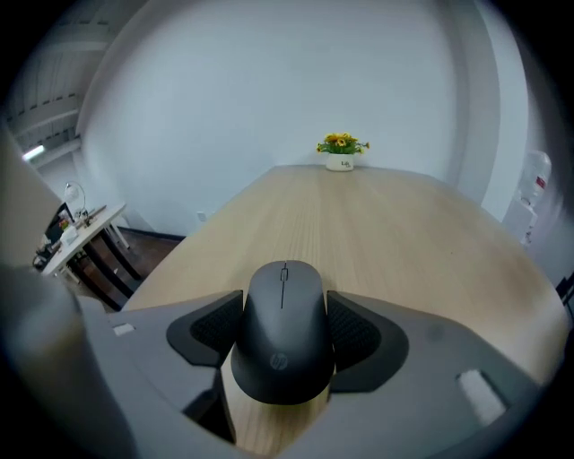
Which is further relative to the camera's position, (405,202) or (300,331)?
(405,202)

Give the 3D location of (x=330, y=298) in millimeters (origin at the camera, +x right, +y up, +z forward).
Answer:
(28, -46, 79)

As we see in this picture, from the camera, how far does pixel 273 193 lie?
0.382 meters

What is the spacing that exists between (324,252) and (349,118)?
764 millimetres

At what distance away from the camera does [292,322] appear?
0.232ft

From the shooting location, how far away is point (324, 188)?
385mm

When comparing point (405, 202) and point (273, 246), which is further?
point (405, 202)

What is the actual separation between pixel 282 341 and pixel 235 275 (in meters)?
0.112

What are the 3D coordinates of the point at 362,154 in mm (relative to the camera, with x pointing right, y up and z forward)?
(419, 412, 643)

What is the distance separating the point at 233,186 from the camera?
0.905 meters

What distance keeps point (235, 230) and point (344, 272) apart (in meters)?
0.191

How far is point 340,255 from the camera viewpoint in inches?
6.75

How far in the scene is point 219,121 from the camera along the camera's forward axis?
65.3 cm

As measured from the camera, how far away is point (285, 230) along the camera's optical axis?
0.226m

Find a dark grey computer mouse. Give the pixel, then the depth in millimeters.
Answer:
(282, 333), 66 millimeters

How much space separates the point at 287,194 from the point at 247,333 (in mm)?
334

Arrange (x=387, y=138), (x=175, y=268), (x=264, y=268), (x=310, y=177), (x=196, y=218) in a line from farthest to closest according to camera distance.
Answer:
(x=196, y=218)
(x=387, y=138)
(x=310, y=177)
(x=175, y=268)
(x=264, y=268)

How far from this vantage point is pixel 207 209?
1068mm
